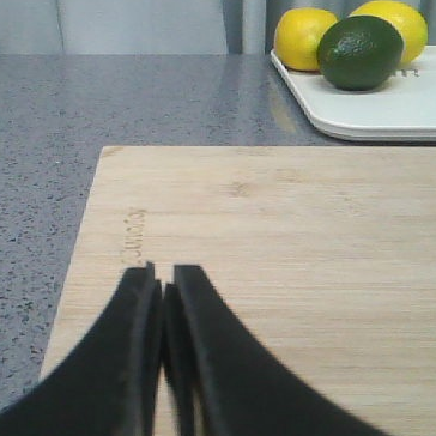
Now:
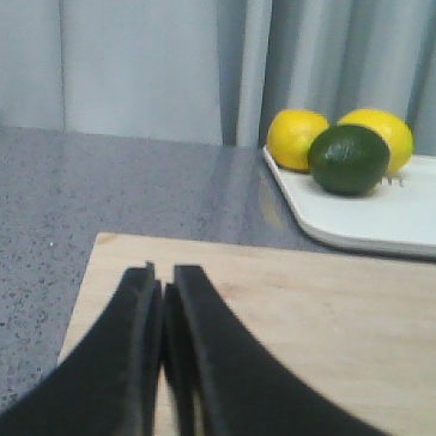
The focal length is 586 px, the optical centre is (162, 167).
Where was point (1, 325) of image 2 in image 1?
[12, 240]
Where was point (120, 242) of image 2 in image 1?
[126, 154]
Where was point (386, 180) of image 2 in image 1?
[400, 72]
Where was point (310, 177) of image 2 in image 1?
[321, 77]
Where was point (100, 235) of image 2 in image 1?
[105, 148]
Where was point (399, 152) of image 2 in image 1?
[413, 40]
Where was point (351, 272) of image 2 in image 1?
[366, 161]
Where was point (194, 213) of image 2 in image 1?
[202, 122]
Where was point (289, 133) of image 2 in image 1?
[296, 32]
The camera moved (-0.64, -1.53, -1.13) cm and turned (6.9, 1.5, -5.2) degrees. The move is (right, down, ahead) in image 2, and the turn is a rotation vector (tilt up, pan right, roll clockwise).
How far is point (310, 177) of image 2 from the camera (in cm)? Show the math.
Same point in image 1: (321, 77)
Lens distortion: small
With the camera's turn undone = (321, 77) rotated by (-6.9, -1.5, 5.2) degrees = (307, 162)
Parallax in y = 162 − 177 = -15 px
Pixels from centre = 162 − 167 = -5 px
Depth = (focal length × move down − pixels from centre × move ahead) ÷ parallax = (586 × (-1.53) − (-5) × (-1.13)) ÷ (-15) = (-896.58 − 5.65) ÷ (-15) = -902.23 ÷ (-15) = 60.1 cm
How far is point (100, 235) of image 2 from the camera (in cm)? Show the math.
Same point in image 1: (105, 148)
Lens distortion: small
With the camera's turn undone = (105, 148) rotated by (-6.9, -1.5, 5.2) degrees = (88, 213)
Parallax in y = 213 − 235 = -22 px
Pixels from centre = 213 − 167 = 46 px
Depth = (focal length × move down − pixels from centre × move ahead) ÷ parallax = (586 × (-1.53) − 46 × (-1.13)) ÷ (-22) = (-896.58 − (-51.98)) ÷ (-22) = -844.6 ÷ (-22) = 38.4 cm
